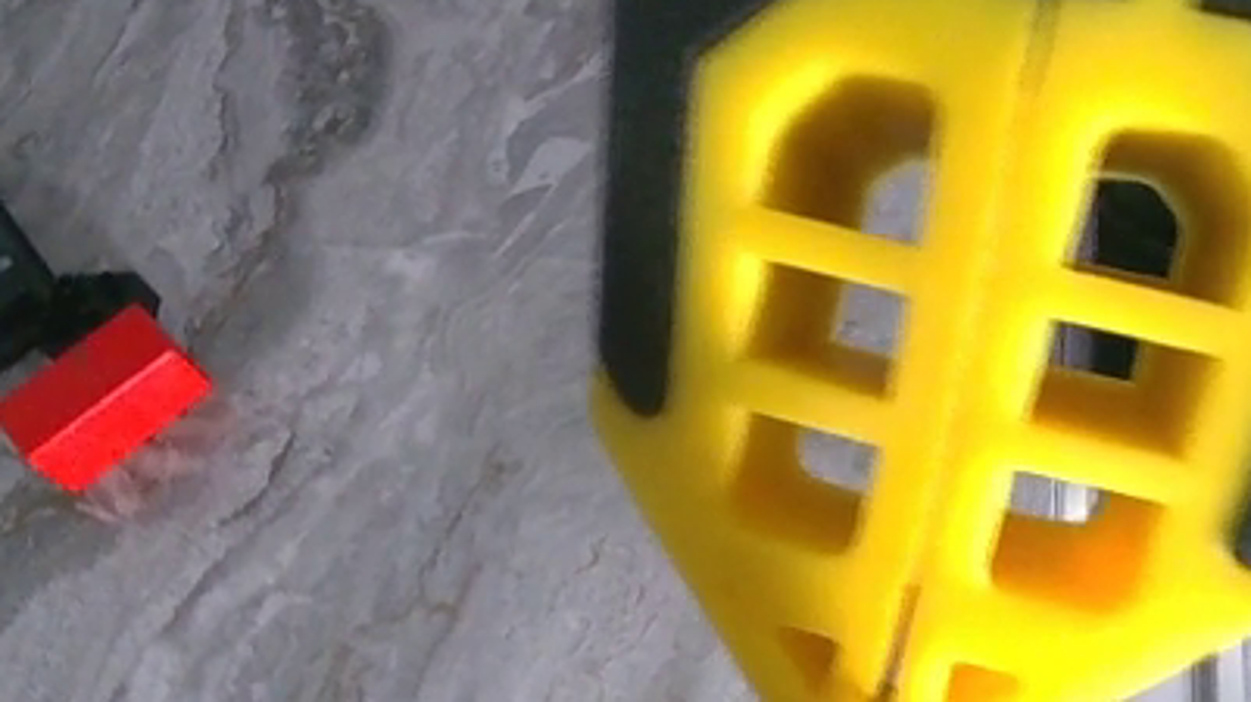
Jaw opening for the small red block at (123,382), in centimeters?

approx. 4.0 centimeters

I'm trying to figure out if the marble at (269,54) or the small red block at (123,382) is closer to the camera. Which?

the small red block

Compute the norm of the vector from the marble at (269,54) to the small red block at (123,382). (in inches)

approx. 7.2 inches

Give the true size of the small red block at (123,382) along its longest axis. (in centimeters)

approx. 5.9 centimeters

